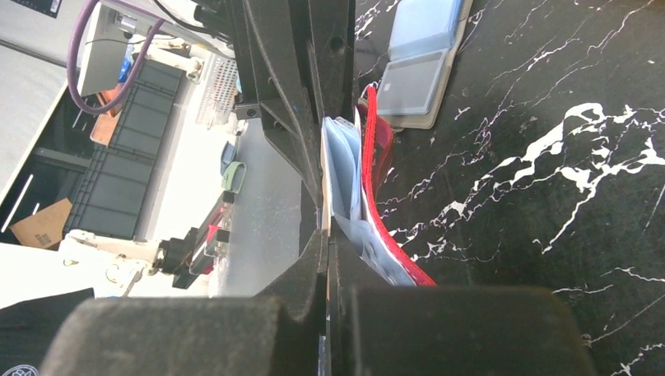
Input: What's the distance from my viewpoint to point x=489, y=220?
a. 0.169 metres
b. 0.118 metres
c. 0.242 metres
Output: c
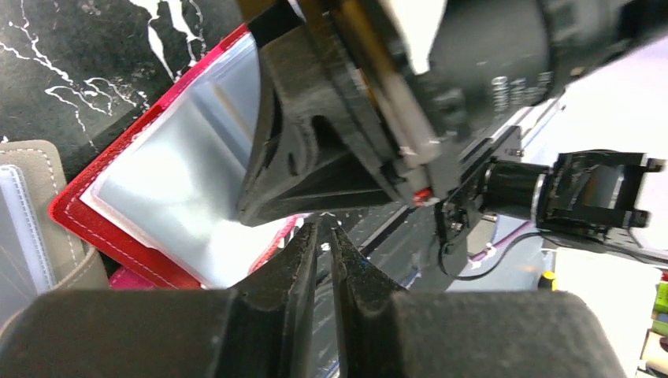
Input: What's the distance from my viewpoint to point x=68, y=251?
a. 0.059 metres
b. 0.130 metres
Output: b
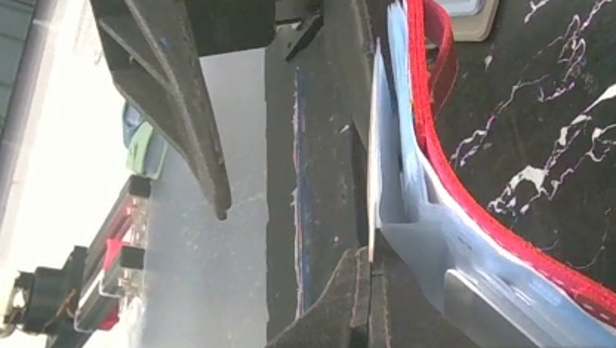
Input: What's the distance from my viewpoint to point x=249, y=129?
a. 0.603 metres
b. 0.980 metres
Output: a
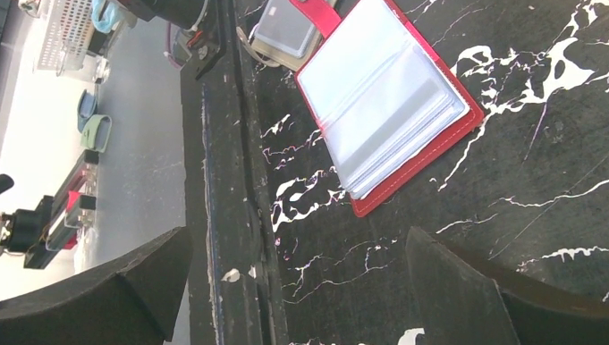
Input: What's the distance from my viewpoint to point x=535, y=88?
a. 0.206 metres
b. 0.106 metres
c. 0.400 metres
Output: a
